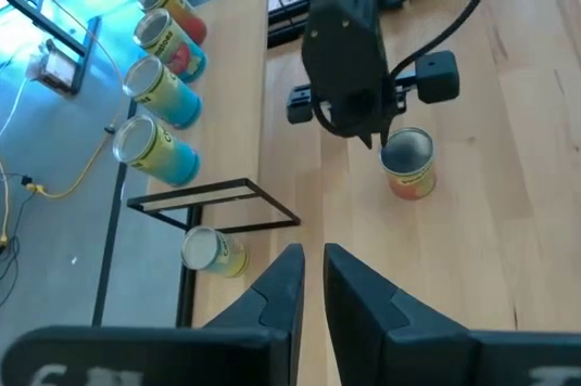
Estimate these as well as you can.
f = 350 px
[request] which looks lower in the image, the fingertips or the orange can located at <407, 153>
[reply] In the image, the fingertips appear lower than the orange can located at <407, 153>.
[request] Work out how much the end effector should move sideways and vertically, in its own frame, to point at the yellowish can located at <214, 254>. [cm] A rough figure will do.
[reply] The in-plane displacement from the gripper axis to the yellowish can located at <214, 254> amounts to 11 centimetres to the left and 20 centimetres down.
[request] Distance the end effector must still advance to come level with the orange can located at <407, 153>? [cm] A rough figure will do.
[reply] The fingertips would come level with the orange can located at <407, 153> after a forward move of 34 centimetres.
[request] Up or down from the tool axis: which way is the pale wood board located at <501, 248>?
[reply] In gripper coordinates, the vertical direction toward the pale wood board located at <501, 248> is down.
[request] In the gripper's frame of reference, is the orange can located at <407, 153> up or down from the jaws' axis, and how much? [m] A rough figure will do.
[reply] The up/down offset of the orange can located at <407, 153> from the tool axis, in the gripper frame, is 0.04 metres down.
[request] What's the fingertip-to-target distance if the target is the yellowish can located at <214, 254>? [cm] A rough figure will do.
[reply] The straight-line distance between the gripper tips and the yellowish can located at <214, 254> is 43 centimetres.
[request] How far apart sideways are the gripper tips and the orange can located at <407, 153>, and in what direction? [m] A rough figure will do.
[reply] The off-center distance of the orange can located at <407, 153> from the gripper centerline is 0.15 metres to the right.
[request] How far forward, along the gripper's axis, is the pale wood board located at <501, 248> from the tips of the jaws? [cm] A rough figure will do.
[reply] Along the gripper's pointing direction, the pale wood board located at <501, 248> lies ahead of the fingertips by 31 centimetres.
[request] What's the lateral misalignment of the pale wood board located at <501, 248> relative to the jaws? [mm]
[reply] The left/right displacement of the pale wood board located at <501, 248> relative to the tool tip is 276 millimetres to the right.
